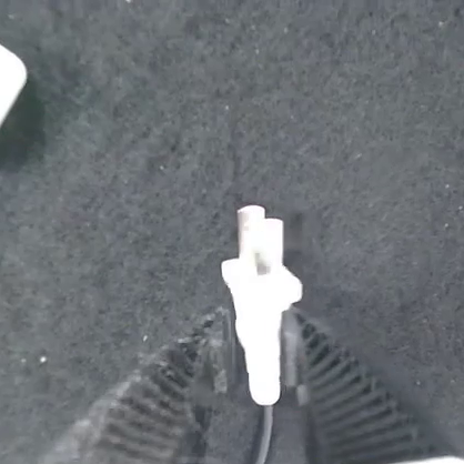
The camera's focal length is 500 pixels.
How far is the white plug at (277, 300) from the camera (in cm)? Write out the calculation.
True span ≈ 1.6 cm
Edges: (235, 311), (301, 295)
Span in the image = √((301 − 235)² + (311 − 295)²) = 68 px
Depth = focal length × true span ÷ span in the image = 500 × 1.6 ÷ 68 = 11.8 cm
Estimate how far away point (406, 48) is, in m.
0.122
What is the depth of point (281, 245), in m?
0.126
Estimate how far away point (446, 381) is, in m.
0.146
